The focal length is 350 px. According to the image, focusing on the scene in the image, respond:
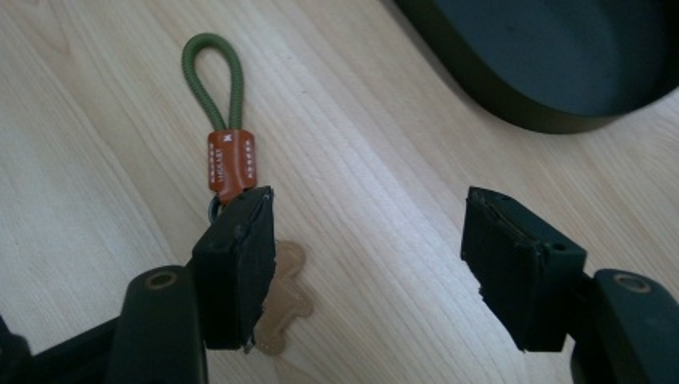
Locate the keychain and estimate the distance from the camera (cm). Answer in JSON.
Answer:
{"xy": [229, 160], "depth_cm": 18.6}

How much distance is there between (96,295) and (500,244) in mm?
199

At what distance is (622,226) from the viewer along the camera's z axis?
0.200 meters

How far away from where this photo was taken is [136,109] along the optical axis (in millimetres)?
201

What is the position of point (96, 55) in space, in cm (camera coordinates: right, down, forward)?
(-14.4, -8.1, 20.6)

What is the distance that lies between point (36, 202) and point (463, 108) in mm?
249

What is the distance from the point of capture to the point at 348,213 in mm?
195

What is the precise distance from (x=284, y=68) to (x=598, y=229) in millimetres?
207

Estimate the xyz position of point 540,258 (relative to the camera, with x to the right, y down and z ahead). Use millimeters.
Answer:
(40, 13, 69)

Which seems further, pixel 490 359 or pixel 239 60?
pixel 239 60

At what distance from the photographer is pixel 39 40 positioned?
206 millimetres

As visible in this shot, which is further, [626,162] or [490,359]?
[626,162]

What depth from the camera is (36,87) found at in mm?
201

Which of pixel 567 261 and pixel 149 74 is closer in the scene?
pixel 567 261

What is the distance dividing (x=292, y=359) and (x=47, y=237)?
0.484ft

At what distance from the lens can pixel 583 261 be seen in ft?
0.220

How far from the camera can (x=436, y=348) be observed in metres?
0.185

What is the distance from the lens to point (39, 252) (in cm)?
18.5
